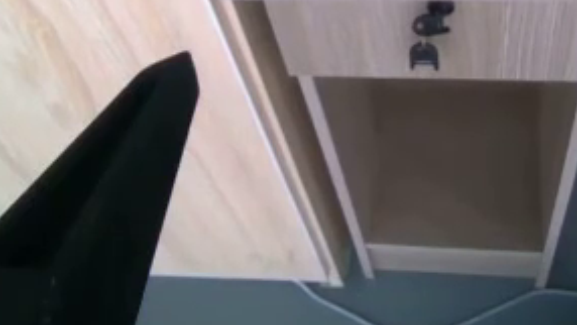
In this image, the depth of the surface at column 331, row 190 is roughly 0.892 m.
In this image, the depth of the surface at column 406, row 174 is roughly 1.022 m.
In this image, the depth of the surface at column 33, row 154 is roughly 0.785 m.
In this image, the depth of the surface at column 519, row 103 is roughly 1.044 m.
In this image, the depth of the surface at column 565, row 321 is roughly 0.981 m.
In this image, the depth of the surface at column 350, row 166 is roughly 0.831 m.
